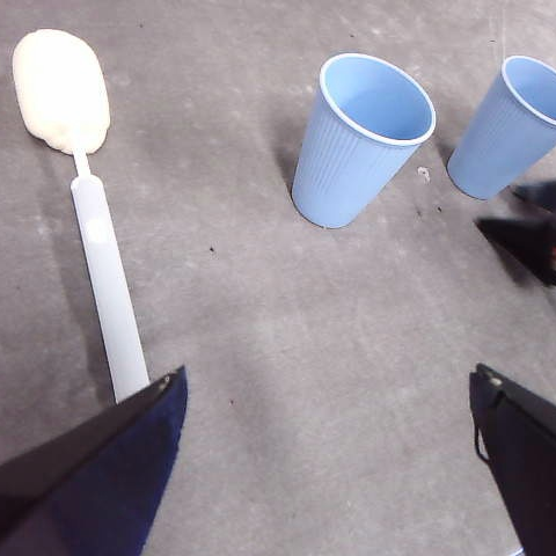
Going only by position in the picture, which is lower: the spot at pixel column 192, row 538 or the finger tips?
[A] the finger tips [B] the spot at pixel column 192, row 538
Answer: B
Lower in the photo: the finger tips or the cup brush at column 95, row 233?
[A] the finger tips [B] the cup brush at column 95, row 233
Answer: A
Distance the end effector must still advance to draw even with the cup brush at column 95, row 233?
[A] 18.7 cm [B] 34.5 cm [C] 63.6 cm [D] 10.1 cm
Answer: A
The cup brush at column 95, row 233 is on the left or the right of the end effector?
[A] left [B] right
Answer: A
